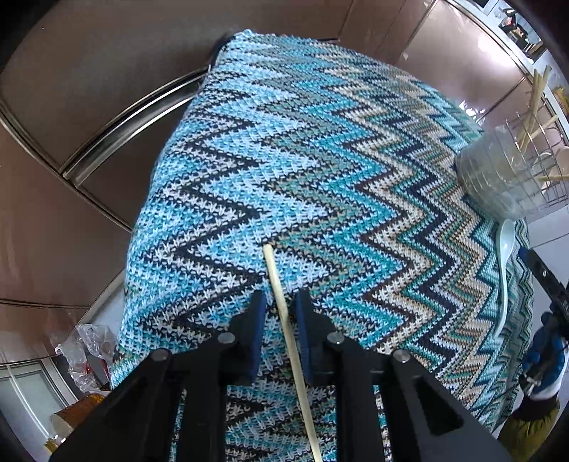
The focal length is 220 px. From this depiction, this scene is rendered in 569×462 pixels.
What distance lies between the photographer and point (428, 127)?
19.9 cm

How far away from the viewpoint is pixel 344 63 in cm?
20.4

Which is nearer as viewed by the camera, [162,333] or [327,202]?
[162,333]

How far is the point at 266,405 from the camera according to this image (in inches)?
4.18

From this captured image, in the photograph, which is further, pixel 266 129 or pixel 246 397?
pixel 266 129

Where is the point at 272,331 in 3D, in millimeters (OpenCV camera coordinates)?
(-5, 54, 120)

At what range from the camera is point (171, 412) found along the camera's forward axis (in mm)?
45

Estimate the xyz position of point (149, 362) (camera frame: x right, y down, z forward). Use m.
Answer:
(-0.044, 0.041, 0.055)

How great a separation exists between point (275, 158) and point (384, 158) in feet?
0.321

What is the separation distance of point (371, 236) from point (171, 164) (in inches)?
5.99

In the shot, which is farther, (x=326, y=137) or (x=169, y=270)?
(x=326, y=137)

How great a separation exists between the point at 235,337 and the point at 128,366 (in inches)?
3.57

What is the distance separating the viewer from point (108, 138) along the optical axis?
18.5 cm

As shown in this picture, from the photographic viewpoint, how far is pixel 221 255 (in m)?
0.126

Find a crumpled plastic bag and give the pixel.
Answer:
(85, 345)

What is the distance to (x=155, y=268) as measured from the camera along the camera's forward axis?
4.57 inches

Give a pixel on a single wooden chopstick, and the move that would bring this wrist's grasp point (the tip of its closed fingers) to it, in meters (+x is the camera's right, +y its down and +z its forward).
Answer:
(285, 320), offset (0.002, 0.012, -0.010)

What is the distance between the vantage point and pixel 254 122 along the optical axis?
155 millimetres

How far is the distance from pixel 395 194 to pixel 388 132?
2.84 inches

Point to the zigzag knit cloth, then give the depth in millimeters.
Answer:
[320, 160], 155 millimeters
